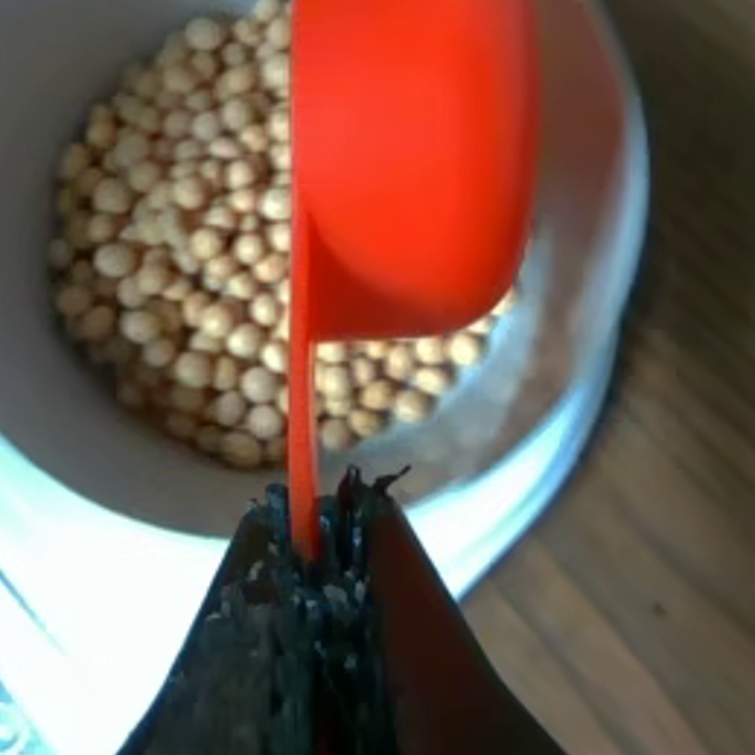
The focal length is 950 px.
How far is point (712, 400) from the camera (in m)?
0.214
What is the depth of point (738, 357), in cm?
21.5
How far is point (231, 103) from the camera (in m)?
0.188
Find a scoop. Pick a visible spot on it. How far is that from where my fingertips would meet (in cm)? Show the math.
Where the fingertips would meet: pixel (292, 590), depth ≈ 9.5 cm
Scoop: pixel (409, 16), depth ≈ 10.6 cm
Ahead = object depth − fingertip depth = 10.6 − 9.5 = 1.1 cm
Right of the fingertips ≈ 1.3 cm
Down from the fingertips ≈ -6.0 cm
Straight-line distance = √(ahead² + right² + down²) = √(1.1² + 1.3² + (-6.0)²) = 6.2 cm
